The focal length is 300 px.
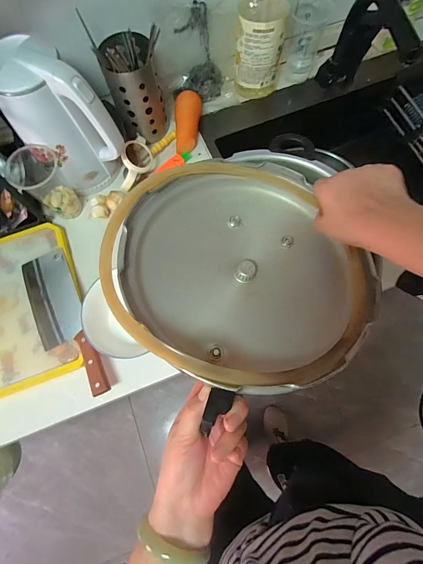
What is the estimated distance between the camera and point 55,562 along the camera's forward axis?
3.642ft

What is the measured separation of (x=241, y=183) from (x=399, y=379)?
3.647 ft

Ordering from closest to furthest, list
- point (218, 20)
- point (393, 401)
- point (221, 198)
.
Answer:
1. point (221, 198)
2. point (218, 20)
3. point (393, 401)

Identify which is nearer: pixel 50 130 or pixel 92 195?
pixel 50 130

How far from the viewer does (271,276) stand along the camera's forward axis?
418 mm

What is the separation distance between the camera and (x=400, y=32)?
0.432 m

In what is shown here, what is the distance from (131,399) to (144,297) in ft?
3.384

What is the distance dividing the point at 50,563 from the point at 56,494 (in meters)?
0.229

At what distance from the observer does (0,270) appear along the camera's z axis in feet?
1.895

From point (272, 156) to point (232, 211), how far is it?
98 millimetres

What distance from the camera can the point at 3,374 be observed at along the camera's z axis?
0.522 meters

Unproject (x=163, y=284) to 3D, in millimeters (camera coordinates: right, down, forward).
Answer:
(-59, 4, 366)

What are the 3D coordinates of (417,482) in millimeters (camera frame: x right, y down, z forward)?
(717, 698, 1033)

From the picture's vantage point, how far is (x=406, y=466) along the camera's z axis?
1.072 m

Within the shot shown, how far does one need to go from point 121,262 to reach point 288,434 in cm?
113.5

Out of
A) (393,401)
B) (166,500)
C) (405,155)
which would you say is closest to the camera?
(166,500)

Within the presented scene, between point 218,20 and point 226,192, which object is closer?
point 226,192

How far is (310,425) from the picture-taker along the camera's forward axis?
1.197 metres

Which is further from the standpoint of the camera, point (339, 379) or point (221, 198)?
point (339, 379)

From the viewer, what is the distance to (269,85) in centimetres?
67.0

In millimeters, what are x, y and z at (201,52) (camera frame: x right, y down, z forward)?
(-21, -488, 631)

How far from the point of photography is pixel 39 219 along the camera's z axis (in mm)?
588

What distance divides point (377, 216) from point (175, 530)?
0.362 metres
